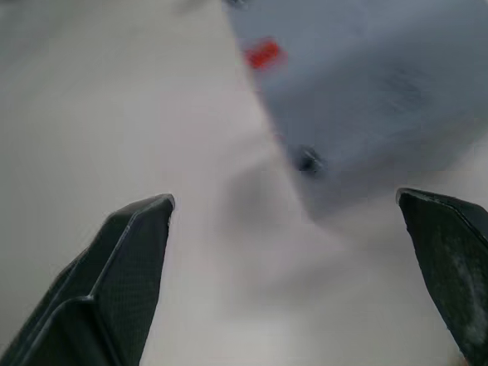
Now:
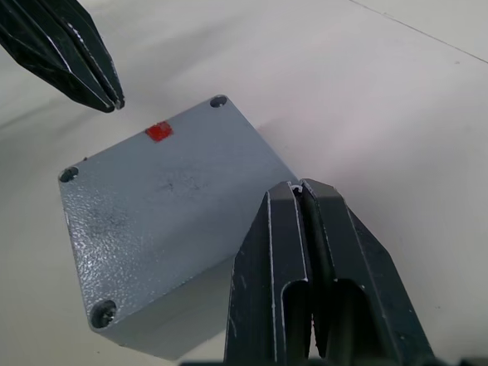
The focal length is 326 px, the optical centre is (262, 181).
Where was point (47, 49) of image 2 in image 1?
out of view
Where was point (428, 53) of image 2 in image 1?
out of view
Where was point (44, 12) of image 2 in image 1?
out of view
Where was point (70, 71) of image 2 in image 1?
out of view
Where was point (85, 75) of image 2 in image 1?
out of view
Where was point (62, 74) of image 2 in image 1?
out of view
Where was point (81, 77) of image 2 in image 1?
out of view
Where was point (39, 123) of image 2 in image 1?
out of view
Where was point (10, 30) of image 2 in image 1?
out of view
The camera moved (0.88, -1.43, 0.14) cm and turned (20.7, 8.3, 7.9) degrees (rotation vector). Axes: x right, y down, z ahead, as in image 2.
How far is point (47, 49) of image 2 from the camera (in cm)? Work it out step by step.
In image 1: out of view, so can't triangulate
Depth ≈ 12.2 cm
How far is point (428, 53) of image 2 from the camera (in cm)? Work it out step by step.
In image 1: out of view, so can't triangulate
Depth ≈ 22.3 cm
